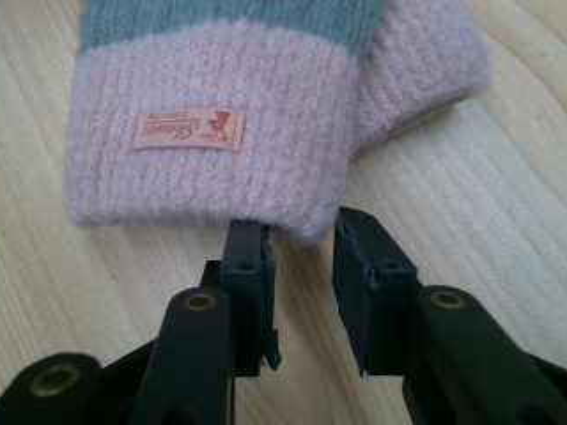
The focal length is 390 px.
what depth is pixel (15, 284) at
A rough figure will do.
Roughly 0.12 meters.
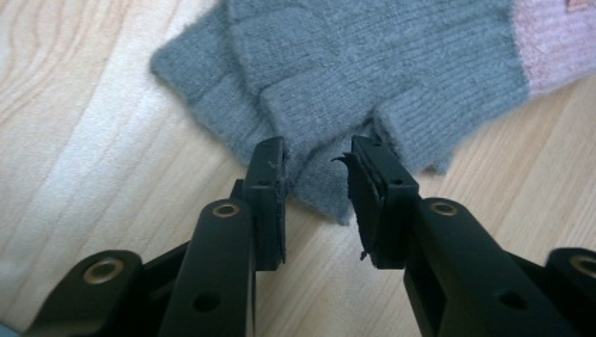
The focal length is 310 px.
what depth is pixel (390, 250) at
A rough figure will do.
Roughly 0.08 meters.
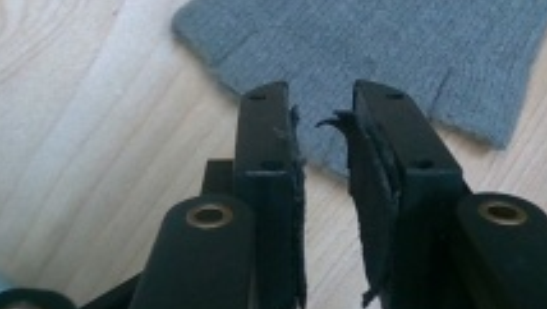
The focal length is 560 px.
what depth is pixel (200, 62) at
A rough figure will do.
Roughly 0.19 meters.
